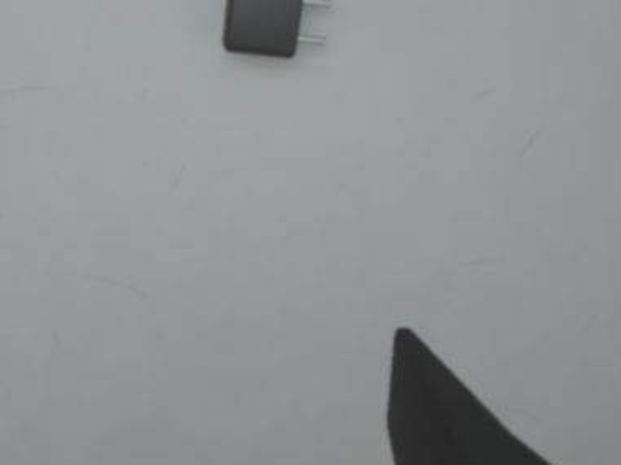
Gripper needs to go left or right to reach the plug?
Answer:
With respect to the fingers, the plug is located on the right.
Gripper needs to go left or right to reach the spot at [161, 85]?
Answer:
With respect to the fingers, the spot at [161, 85] is located on the left.
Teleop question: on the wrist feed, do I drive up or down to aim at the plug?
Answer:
In my own camera frame, to point at the plug I have to go up.
